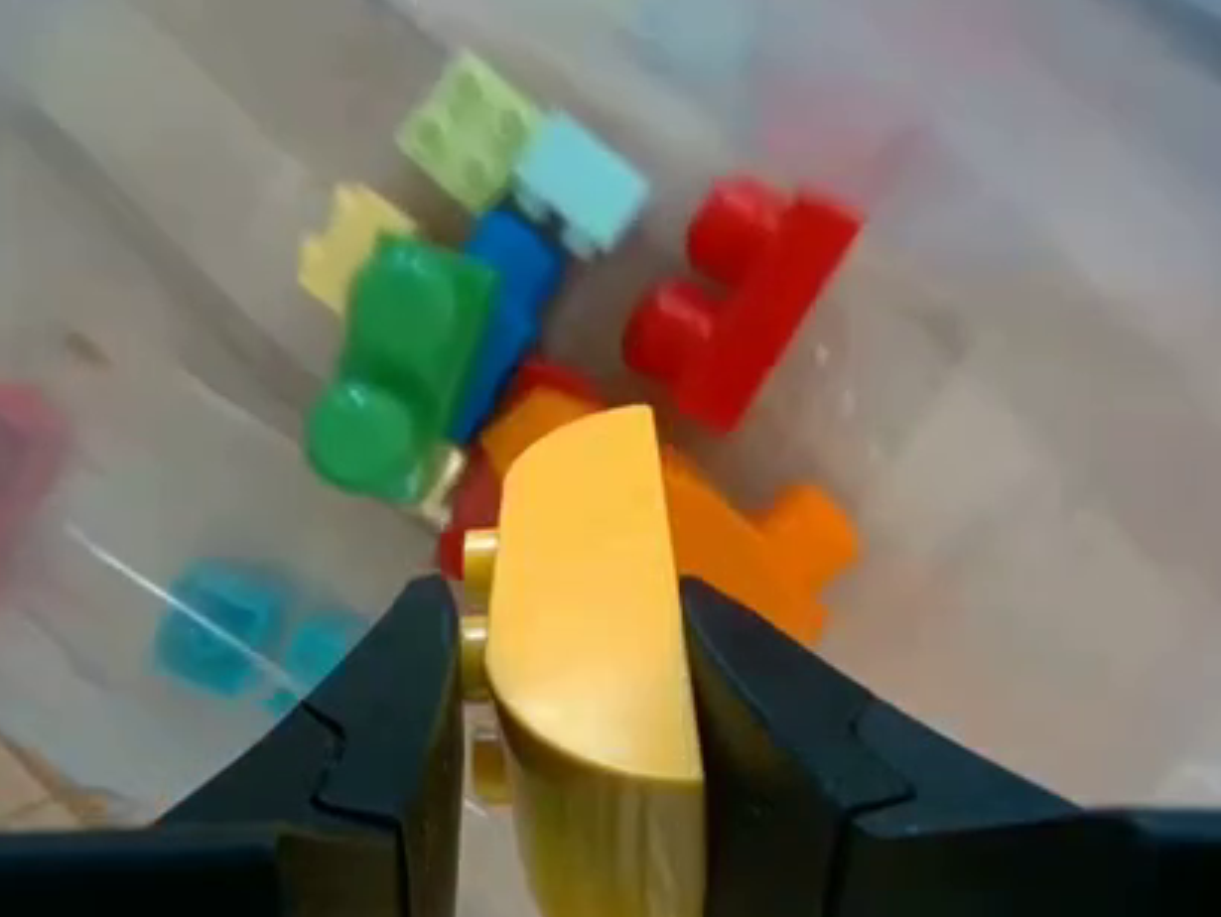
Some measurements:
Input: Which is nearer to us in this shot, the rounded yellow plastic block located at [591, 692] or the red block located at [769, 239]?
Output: The rounded yellow plastic block
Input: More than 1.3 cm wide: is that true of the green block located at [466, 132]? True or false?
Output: True
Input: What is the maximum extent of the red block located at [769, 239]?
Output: 5.8 cm
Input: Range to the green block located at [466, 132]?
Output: 26.1 cm
